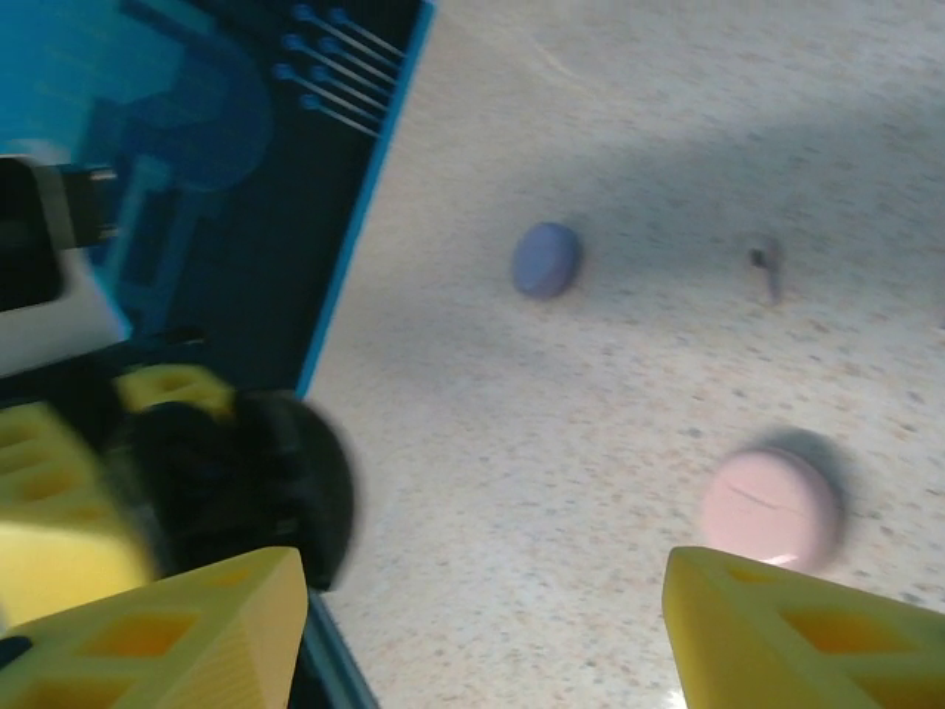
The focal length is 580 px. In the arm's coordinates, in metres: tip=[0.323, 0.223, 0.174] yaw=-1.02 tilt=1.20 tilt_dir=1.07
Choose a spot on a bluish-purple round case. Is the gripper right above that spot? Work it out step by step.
Bluish-purple round case: at (545, 262)
Spot straight below the gripper: (894, 614)
Gap right in the image ≈ -0.120 m
Gap up in the image ≈ 0.203 m
Image right, in the arm's axes = (cos(yaw), sin(yaw)) = (cos(-1.02), sin(-1.02)) = (0.523, -0.852)
Image up, in the arm's axes = (-sin(yaw), cos(yaw)) = (0.852, 0.523)
Move = gap right * image right + gap up * image up = -0.120 * (0.523, -0.852) + 0.203 * (0.852, 0.523) = (0.110, 0.208) m
Target = tip + move = (0.323, 0.223) + (0.110, 0.208) = (0.433, 0.431) m
Length of the move = sqrt(0.110^2 + 0.208^2) = 0.235 m
Lined up (within 0.02 m)? 0.235 >= 0.02, so no
